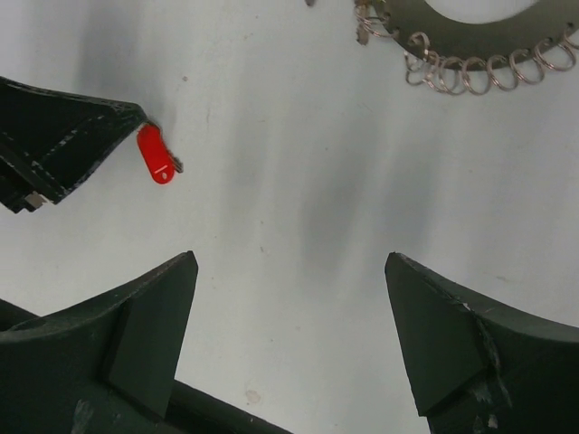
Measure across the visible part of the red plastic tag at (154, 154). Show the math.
Real size ≈ 2.0 cm
Endpoints: (144, 158), (167, 149)
Size in pixels = √((167 − 144)² + (158 − 149)²) = 25 px
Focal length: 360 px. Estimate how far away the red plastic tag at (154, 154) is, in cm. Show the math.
Depth = focal length × real size ÷ size in pixels = 360 × 2.0 ÷ 25 = 28.8 cm
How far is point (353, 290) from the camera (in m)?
0.251
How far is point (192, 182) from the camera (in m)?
0.282
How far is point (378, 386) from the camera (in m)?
0.252
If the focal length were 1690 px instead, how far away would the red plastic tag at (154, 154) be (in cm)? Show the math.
Depth = focal length × real size ÷ size in pixels = 1690 × 2.0 ÷ 25 = 135.2 cm
